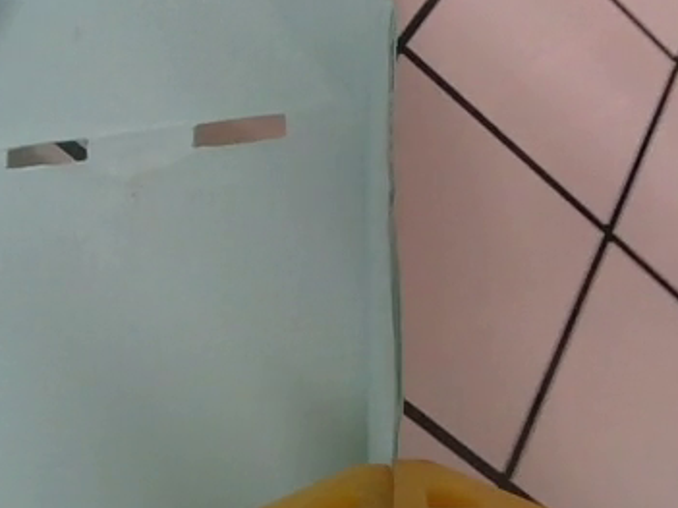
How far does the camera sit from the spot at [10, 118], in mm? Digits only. 179
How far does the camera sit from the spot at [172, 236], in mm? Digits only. 165
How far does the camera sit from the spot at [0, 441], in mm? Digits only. 155
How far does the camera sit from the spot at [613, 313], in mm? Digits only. 259
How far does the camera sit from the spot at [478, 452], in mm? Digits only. 220
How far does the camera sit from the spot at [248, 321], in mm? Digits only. 153
